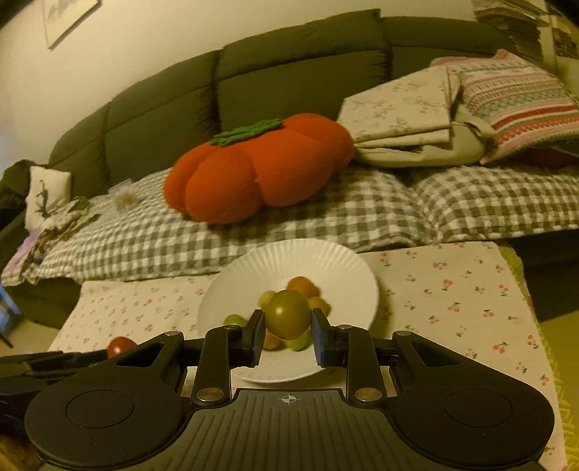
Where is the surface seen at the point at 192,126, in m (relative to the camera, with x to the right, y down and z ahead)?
(-0.342, -0.434, 0.831)

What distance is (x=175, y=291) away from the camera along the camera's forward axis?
41.5 centimetres

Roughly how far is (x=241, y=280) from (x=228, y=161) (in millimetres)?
181

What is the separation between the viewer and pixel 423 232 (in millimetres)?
358

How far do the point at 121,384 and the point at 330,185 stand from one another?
0.450 metres

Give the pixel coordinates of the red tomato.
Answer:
[121, 345]

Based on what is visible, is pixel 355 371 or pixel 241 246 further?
pixel 241 246

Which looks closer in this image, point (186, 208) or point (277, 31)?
point (186, 208)

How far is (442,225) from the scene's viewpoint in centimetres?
35.2

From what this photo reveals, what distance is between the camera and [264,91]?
0.759m

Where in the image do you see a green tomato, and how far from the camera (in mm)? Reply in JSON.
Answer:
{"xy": [288, 313], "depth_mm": 132}

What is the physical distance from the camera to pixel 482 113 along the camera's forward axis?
37.7 centimetres

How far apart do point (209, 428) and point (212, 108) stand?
0.982m

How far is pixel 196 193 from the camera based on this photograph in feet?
1.274

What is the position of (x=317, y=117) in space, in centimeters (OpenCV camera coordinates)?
(5.3, -25.6, 47.3)

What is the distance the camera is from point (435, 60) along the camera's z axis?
1.692 ft

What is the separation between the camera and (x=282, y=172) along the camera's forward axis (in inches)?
14.68

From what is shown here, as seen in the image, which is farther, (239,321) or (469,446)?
(239,321)

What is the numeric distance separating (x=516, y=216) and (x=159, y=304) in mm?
596
